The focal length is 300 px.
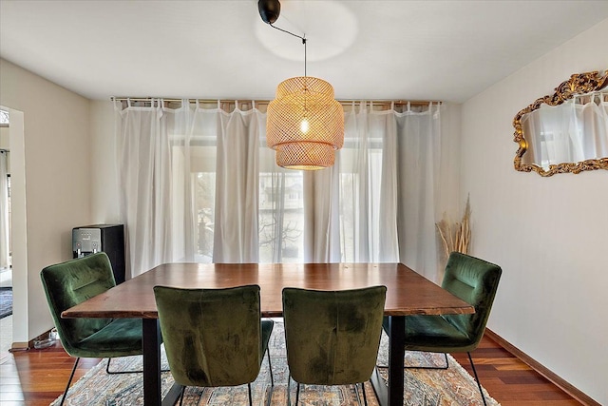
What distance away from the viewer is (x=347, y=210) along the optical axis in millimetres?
3352

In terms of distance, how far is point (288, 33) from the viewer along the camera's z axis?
195cm

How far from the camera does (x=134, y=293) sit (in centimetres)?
171

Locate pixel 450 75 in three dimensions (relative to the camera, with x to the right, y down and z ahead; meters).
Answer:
(1.30, -1.13, 2.65)

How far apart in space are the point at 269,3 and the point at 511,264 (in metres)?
2.76

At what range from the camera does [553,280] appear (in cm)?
217

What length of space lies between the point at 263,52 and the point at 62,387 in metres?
2.77

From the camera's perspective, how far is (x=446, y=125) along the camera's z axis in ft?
11.3

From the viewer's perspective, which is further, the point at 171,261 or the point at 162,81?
the point at 171,261

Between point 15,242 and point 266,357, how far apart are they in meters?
2.37

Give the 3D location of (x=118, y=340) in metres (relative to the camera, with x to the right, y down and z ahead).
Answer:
(-1.08, 0.80, 1.73)

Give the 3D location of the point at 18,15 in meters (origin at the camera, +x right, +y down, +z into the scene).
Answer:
(-1.70, -1.11, 1.77)

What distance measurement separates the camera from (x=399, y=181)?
342 centimetres

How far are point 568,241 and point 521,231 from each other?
0.44m

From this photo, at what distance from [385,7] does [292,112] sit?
31.2 inches

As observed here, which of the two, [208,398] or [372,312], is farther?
[208,398]

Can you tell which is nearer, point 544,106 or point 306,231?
point 544,106

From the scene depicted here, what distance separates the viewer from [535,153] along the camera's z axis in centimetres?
234

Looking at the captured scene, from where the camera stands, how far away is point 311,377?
1463 millimetres

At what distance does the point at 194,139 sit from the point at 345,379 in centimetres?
283

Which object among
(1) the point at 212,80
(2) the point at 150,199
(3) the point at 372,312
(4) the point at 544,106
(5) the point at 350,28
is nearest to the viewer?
(3) the point at 372,312

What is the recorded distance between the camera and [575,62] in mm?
2025

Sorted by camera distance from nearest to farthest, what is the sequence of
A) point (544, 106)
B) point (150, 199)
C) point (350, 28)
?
point (350, 28) < point (544, 106) < point (150, 199)
